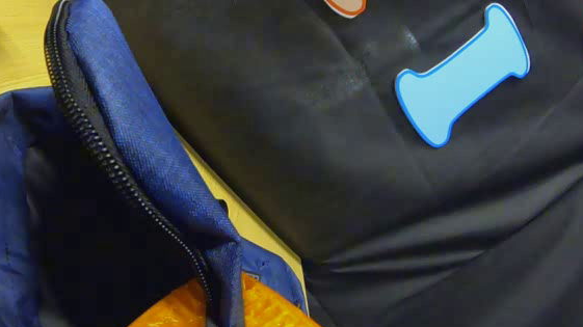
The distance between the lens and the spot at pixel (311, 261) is 68.3 cm.
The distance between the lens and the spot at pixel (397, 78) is 49.9 cm.
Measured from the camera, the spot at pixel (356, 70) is 49.1 cm away.
